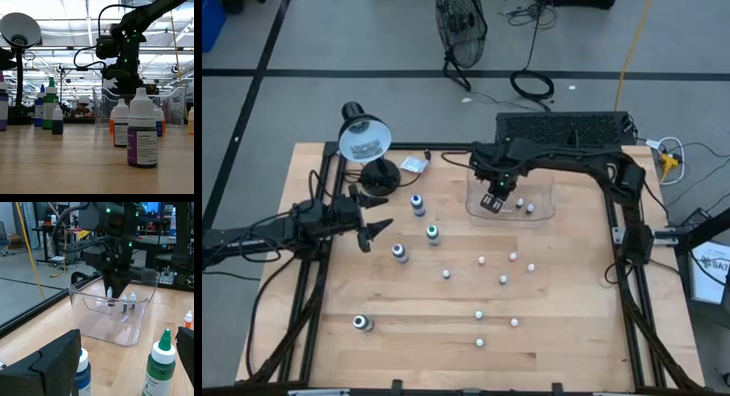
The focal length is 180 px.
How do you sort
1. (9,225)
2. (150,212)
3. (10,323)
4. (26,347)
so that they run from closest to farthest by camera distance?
1. (26,347)
2. (10,323)
3. (150,212)
4. (9,225)

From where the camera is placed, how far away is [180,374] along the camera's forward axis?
11.76 inches

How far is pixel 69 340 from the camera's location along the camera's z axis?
0.287ft

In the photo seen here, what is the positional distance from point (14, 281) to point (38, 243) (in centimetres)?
157.6

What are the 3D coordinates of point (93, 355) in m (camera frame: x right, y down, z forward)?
(-0.006, 0.109, 0.344)

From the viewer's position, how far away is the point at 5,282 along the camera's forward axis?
3.12m

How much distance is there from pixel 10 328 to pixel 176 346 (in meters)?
0.37

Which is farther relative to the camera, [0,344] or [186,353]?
[0,344]

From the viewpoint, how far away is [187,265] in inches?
25.49

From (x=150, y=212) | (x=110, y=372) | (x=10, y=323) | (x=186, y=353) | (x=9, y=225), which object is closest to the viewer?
(x=186, y=353)

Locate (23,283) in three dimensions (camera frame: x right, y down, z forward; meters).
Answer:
(-1.223, -0.260, 3.068)

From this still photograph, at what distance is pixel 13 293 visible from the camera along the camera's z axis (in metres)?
2.67

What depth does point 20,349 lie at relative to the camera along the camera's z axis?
0.36 m

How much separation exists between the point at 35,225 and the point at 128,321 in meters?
3.86

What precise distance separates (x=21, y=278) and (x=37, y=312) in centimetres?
290.6

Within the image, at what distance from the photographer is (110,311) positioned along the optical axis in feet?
1.10

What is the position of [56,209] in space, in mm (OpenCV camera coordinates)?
(-773, -1714, 3471)

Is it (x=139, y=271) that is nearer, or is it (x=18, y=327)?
(x=139, y=271)

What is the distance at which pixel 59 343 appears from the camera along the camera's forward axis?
85 mm

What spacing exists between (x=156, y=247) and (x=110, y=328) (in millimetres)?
849

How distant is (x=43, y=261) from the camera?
146.95 inches

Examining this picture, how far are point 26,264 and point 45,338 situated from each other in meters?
3.92
